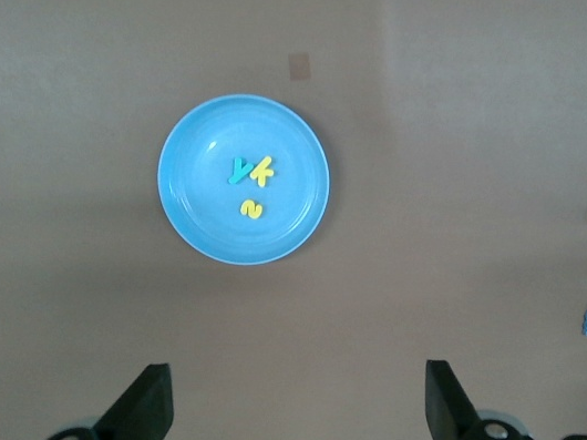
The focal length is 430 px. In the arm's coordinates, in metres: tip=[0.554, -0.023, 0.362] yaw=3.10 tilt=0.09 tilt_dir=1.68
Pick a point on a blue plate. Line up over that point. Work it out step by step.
Blue plate: pixel (192, 203)
Going straight down, the gripper lands at: (315, 207)
Gap right in the image ≈ -0.147 m
Gap up in the image ≈ 0.007 m
Image right, in the arm's axes = (cos(yaw), sin(yaw)) = (cos(3.10), sin(3.10)) = (-0.999, 0.042)
Image up, in the arm's axes = (-sin(yaw), cos(yaw)) = (-0.042, -0.999)
Move = gap right * image right + gap up * image up = -0.147 * (-0.999, 0.042) + 0.007 * (-0.042, -0.999) = (0.147, -0.013) m
Goal = tip + move = (0.554, -0.023) + (0.147, -0.013) = (0.701, -0.036) m
Distance to move = sqrt(0.147^2 + (-0.013)^2) = 0.148 m
Lined up before moving (within 0.02 m)? 0.148 >= 0.02, so no
